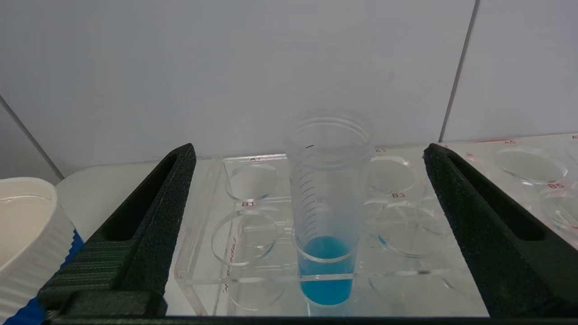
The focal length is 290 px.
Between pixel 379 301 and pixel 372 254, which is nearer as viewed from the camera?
pixel 379 301

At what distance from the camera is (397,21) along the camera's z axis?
229 millimetres

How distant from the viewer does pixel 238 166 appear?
30.1cm

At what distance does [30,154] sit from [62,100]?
10.8cm

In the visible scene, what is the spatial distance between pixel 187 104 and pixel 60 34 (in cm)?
11.5

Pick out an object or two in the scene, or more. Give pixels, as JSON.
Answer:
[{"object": "blue-pigment tube", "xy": [326, 253]}]

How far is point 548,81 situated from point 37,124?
507 mm

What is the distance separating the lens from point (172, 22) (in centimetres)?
23.3

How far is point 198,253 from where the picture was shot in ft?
0.770

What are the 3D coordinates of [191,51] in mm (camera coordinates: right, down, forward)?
(-81, -93, 247)

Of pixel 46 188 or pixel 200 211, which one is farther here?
pixel 200 211

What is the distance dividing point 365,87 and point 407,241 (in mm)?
138

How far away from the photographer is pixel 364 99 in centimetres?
27.2

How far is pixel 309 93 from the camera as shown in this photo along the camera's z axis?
10.60 inches

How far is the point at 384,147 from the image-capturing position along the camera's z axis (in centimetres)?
29.2

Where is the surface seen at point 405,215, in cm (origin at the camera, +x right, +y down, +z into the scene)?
(9.3, 4.3, 22.6)

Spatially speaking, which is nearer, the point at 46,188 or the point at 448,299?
the point at 46,188

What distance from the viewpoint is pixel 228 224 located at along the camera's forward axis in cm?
24.3
